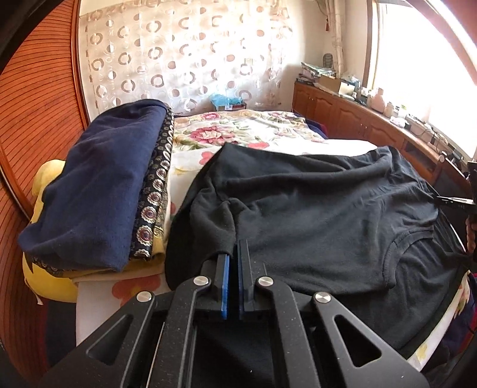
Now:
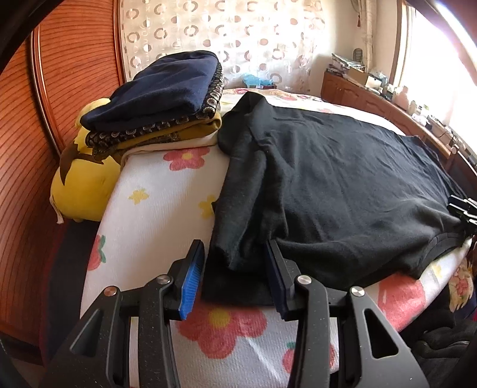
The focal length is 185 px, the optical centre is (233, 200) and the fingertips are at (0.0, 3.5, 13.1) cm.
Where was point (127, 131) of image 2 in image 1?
[64, 269]
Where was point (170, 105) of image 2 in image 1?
[90, 263]
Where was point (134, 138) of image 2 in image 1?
[76, 271]
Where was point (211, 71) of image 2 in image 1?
[146, 153]
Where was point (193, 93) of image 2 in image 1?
[110, 246]
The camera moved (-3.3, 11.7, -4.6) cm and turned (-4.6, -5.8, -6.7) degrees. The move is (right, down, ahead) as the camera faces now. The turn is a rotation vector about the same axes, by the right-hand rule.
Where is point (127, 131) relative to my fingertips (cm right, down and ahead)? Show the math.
In image 1: (64, 269)
Lens distortion: too large to triangulate
Estimated depth ≈ 17.8 cm
Right of the camera ≈ -12.4 cm
Down from the camera ≈ -8.1 cm
From the fingertips = (right, down, depth) - fingertips = (-12.4, -8.1, 17.8) - (0.0, 3.5, 13.1) = (-12.4, -11.6, 4.7) cm
Would closing now pinch that exact spot? no
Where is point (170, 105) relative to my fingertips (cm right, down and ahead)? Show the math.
In image 1: (90, 263)
Lens distortion: too large to triangulate
Estimated depth ≈ 15.7 cm
Right of the camera ≈ -6.2 cm
Down from the camera ≈ -9.4 cm
From the fingertips = (right, down, depth) - fingertips = (-6.2, -9.4, 15.7) - (0.0, 3.5, 13.1) = (-6.2, -12.9, 2.6) cm
Would closing now pinch that exact spot? no
